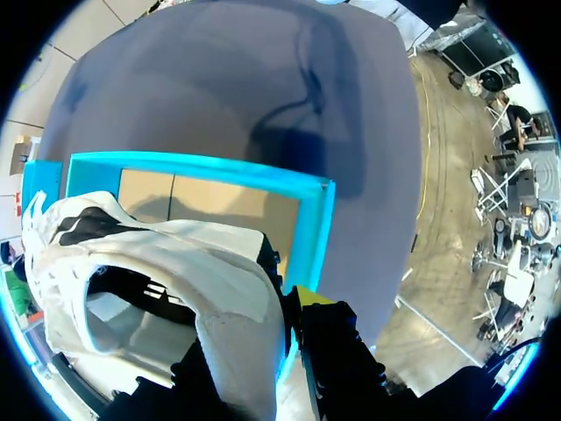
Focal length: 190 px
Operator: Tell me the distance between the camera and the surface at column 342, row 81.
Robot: 27.0 centimetres
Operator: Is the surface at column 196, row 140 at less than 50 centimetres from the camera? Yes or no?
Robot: Yes
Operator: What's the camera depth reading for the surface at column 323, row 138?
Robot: 27.7 centimetres
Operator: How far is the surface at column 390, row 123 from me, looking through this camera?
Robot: 27.7 centimetres
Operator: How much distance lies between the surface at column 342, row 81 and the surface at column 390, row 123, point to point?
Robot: 12.2 centimetres
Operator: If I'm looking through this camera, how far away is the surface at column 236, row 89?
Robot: 26.8 centimetres
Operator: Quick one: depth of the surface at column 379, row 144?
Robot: 27.9 centimetres
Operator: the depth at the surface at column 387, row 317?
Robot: 30.0 centimetres
